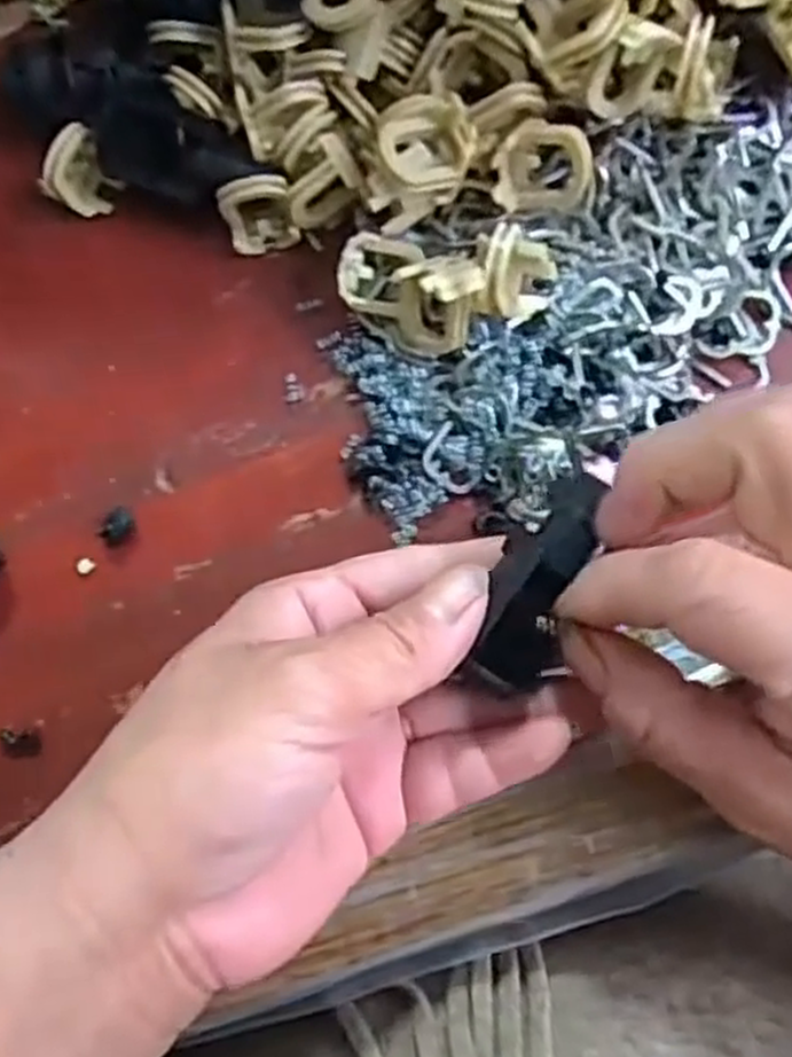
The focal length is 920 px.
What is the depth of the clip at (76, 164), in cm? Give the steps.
Endpoints: (50, 143), (124, 187)
True size ≈ 2.6 cm
Size in the image = √((124 − 50)² + (187 − 143)²) = 86 px
Depth = focal length × true size ÷ size in the image = 920 × 2.6 ÷ 86 = 27.8 cm
